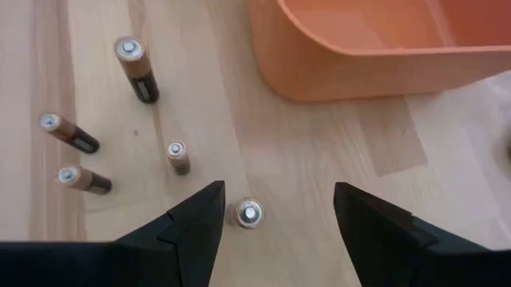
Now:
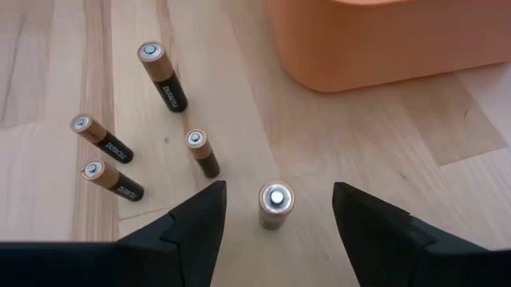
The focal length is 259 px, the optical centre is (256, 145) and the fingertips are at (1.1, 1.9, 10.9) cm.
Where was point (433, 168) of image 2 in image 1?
[373, 178]
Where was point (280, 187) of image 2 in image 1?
[253, 204]
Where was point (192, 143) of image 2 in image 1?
[173, 153]
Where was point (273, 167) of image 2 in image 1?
[241, 166]
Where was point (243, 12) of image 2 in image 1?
out of view
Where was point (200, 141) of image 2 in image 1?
[180, 152]
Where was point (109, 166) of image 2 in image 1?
[83, 169]
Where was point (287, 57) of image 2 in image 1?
[266, 66]
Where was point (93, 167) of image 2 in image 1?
[68, 172]
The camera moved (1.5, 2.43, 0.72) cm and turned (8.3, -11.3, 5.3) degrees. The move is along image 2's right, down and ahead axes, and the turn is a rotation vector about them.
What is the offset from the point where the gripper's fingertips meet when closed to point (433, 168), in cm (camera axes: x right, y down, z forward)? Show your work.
Match in image 1: (373, 178)
Lens distortion: small
With the camera's turn undone = (373, 178) rotated by (-8.3, 11.3, -5.3) degrees = (451, 208)
Parallax in y = 208 − 168 = 40 px
Pixels from centre = 208 − 145 = 63 px
Depth = (focal length × move down − pixels from centre × move ahead) / parallax = (259 × 2.43 − 63 × 0.72) / 40 = (629.37 − 45.36) / 40 = 584.01 / 40 = 14.6 cm
Right of the camera = (x − centre x) × depth / focal length = (433 − 256) × 14.6 / 259 = 10.0 cm
Down from the camera = (y − centre y) × depth / focal length = (168 − 145) × 14.6 / 259 = 1.3 cm
From the fingertips = (right, down, depth) − fingertips = (10.0, 1.3, 14.6) − (1.1, 1.9, 10.9) = (8.9, -0.6, 3.7) cm
Would the fingertips close on that exact spot? no
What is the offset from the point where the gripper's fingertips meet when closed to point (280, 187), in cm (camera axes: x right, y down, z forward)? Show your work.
Match in image 1: (253, 204)
Lens distortion: small
With the camera's turn undone = (253, 204) rotated by (-8.3, 11.3, -5.3) degrees = (313, 244)
Parallax in y = 244 − 187 = 57 px
Pixels from centre = 244 − 145 = 99 px
Depth = (focal length × move down − pixels from centre × move ahead) / parallax = (259 × 2.43 − 99 × 0.72) / 57 = (629.37 − 71.28) / 57 = 558.09 / 57 = 9.8 cm
Right of the camera = (x − centre x) × depth / focal length = (280 − 256) × 9.8 / 259 = 0.9 cm
Down from the camera = (y − centre y) × depth / focal length = (187 − 145) × 9.8 / 259 = 1.6 cm
From the fingertips = (right, down, depth) − fingertips = (0.9, 1.6, 9.8) − (1.1, 1.9, 10.9) = (-0.2, -0.3, -1.1) cm
Would the fingertips close on that exact spot? yes
